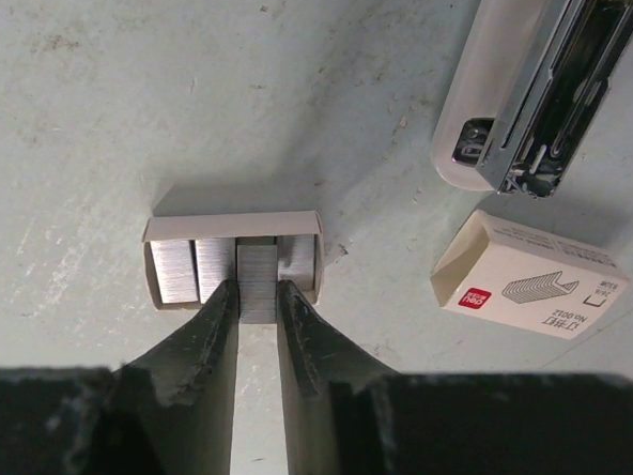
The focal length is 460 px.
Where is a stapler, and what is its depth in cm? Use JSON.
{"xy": [555, 24], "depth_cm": 9.6}
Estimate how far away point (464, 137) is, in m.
0.128
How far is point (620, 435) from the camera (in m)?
0.031
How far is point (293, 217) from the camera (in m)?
0.147
